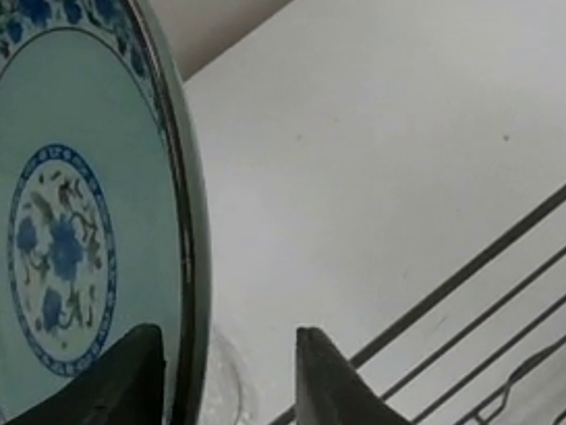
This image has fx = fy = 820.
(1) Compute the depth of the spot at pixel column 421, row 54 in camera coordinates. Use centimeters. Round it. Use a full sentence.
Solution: Measured from the camera, the spot at pixel column 421, row 54 is 68 cm away.
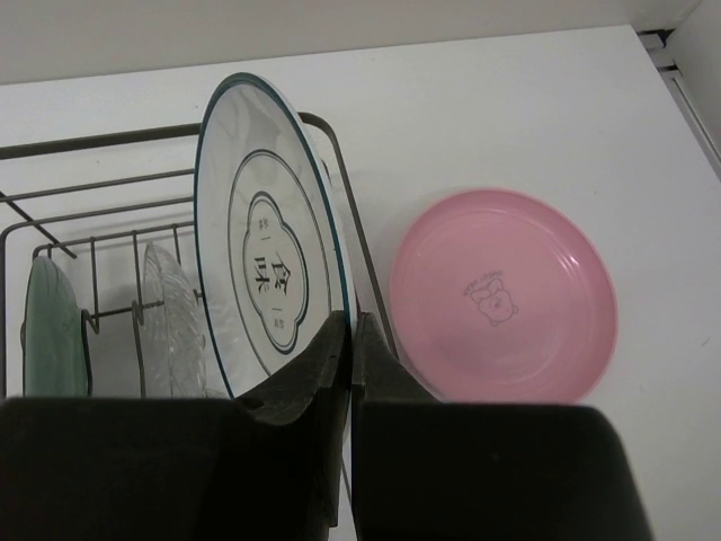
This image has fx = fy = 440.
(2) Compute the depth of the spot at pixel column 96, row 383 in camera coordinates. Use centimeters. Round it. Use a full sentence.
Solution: Measured from the camera, the spot at pixel column 96, row 383 is 32 cm away.
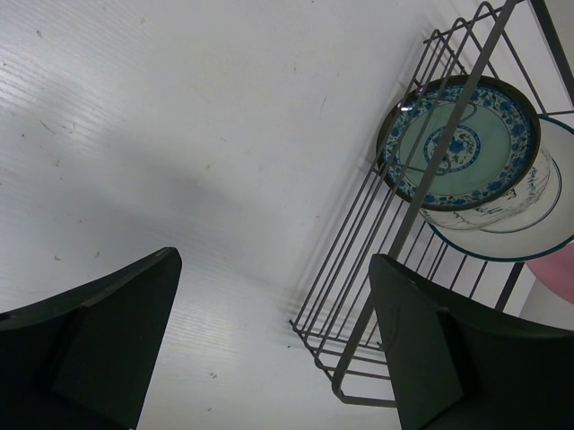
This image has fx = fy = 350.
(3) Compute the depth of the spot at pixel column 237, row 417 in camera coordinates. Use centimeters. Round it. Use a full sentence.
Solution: Measured from the camera, the spot at pixel column 237, row 417 is 39 cm away.
